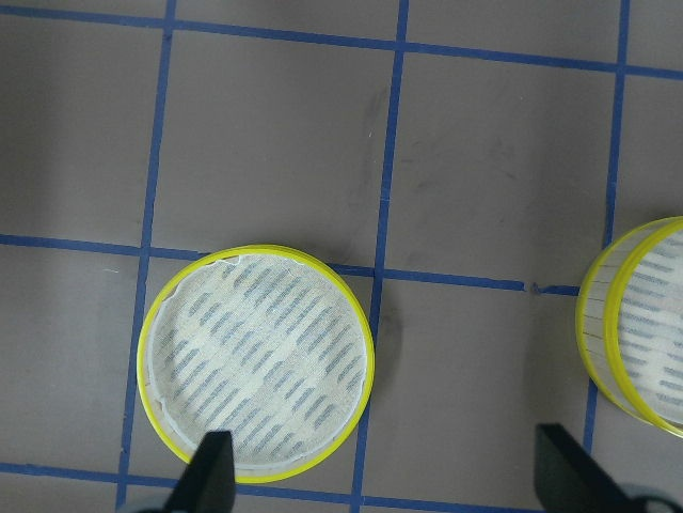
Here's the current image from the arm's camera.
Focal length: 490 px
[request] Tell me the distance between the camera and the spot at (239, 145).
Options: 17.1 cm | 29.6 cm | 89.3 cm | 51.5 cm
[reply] 51.5 cm
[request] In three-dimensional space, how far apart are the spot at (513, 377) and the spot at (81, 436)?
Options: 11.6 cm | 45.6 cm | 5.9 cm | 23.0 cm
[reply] 45.6 cm
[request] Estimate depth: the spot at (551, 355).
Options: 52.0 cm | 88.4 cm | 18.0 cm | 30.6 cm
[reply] 52.0 cm
